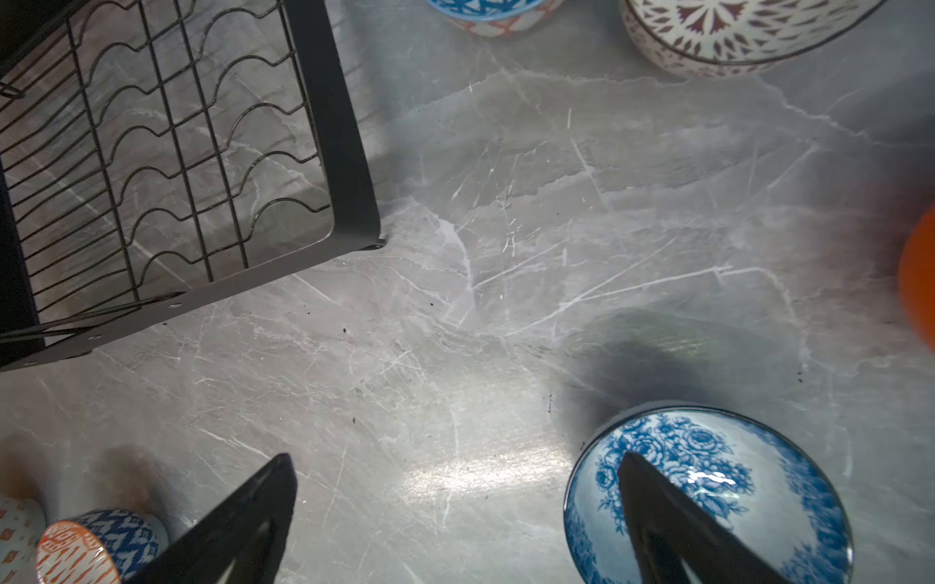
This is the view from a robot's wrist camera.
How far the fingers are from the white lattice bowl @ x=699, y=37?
23.9 centimetres
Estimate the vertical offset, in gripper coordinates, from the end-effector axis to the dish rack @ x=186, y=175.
up: 3.6 centimetres
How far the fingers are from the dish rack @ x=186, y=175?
34.6 centimetres
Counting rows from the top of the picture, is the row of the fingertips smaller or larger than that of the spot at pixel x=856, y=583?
smaller
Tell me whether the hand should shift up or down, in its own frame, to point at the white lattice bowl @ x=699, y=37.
up
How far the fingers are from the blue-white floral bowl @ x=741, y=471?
19.0 centimetres
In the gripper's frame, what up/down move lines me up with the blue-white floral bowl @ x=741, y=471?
down: 8.3 centimetres
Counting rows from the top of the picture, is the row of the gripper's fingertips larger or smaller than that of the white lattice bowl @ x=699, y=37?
larger
